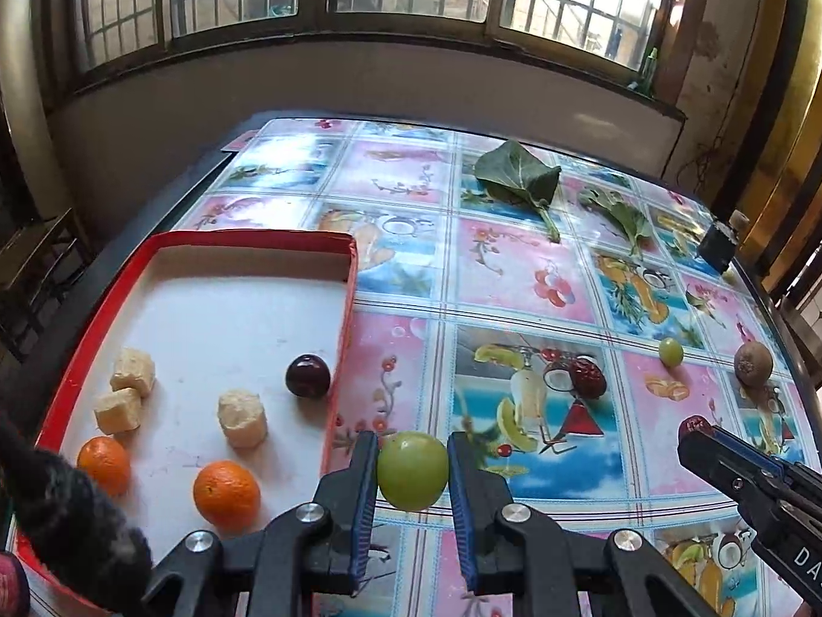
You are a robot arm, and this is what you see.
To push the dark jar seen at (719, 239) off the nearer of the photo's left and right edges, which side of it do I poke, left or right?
left
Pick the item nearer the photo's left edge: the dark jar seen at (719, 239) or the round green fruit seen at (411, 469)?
the round green fruit
